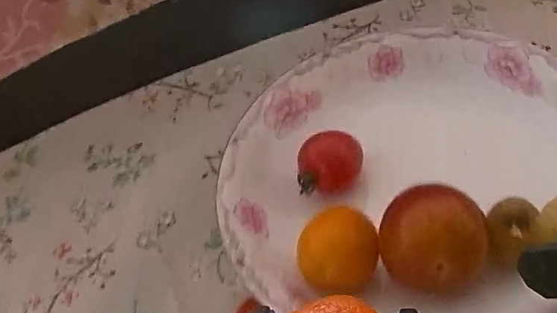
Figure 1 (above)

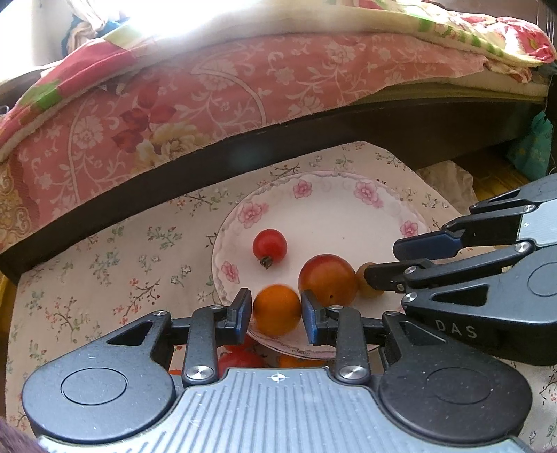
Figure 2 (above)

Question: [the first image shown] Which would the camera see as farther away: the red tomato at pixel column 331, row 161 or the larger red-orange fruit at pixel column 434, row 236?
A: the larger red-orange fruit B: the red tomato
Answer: B

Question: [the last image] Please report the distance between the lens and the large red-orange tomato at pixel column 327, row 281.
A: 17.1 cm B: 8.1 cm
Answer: A

